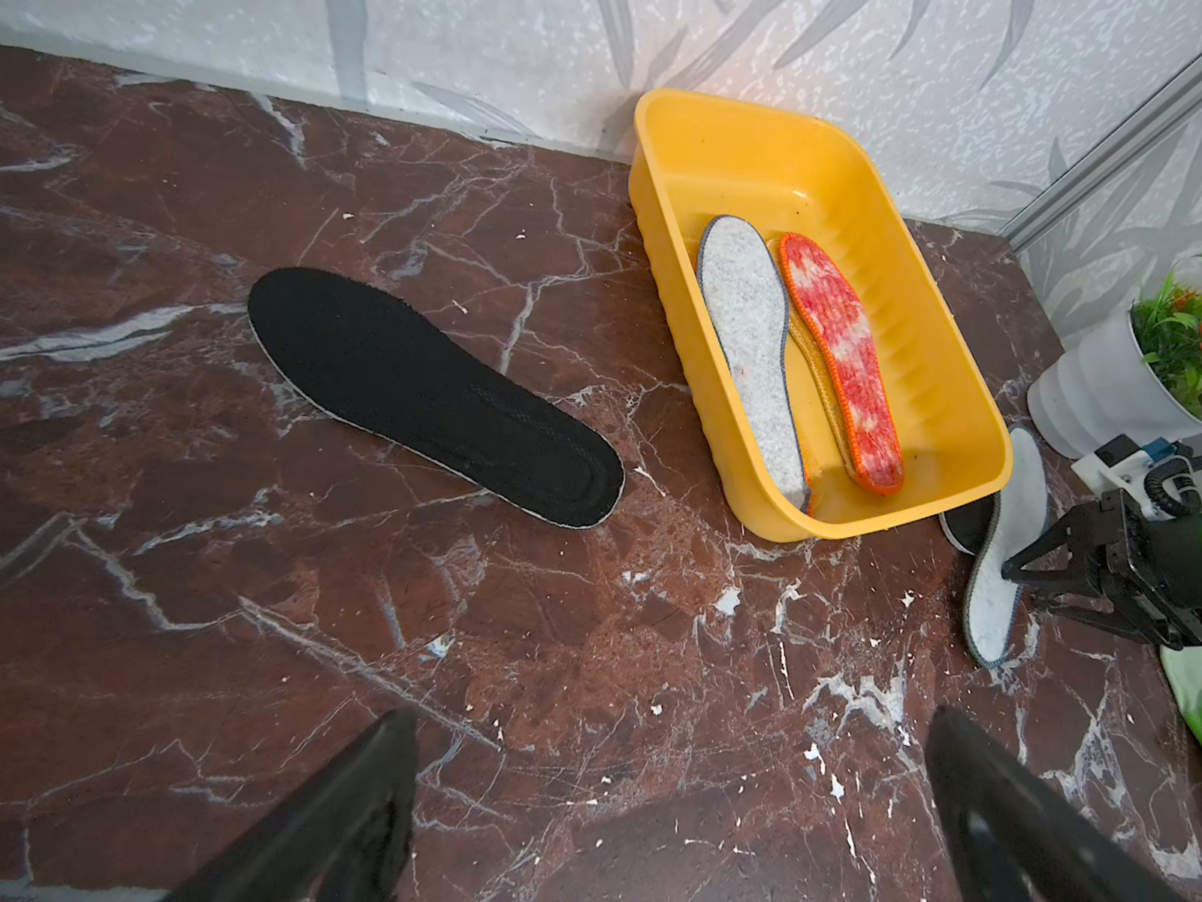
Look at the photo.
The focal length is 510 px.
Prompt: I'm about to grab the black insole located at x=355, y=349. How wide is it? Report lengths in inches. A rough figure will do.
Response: about 3 in

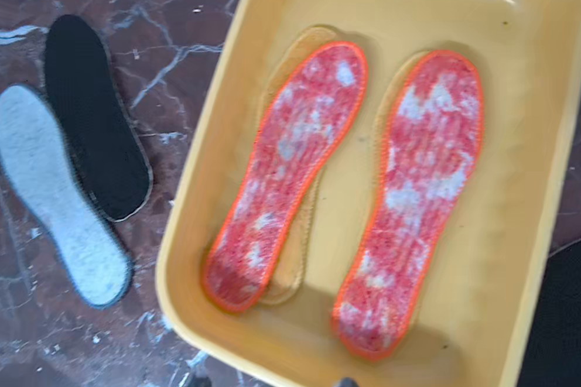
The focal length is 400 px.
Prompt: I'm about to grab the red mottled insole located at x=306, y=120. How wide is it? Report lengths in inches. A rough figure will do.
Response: about 2 in

